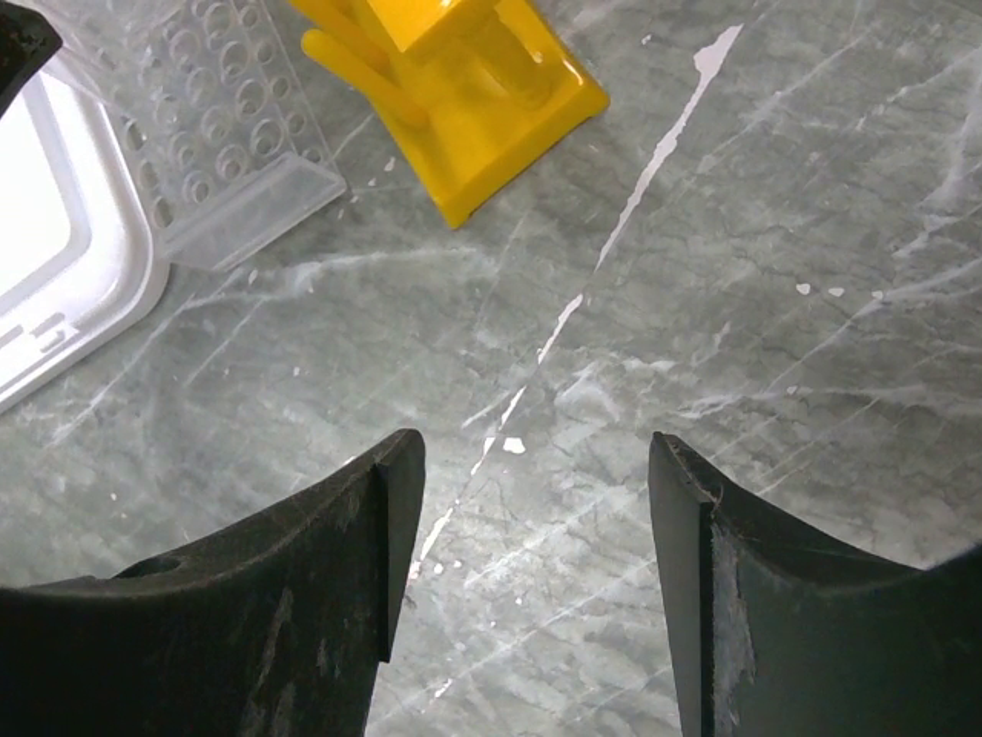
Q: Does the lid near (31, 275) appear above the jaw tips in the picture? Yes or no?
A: Yes.
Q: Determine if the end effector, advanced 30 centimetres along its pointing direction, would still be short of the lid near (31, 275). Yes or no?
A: No.
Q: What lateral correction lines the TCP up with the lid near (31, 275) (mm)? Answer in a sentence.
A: The lateral move that lines the hand up with the lid near (31, 275) is 249 millimetres left.
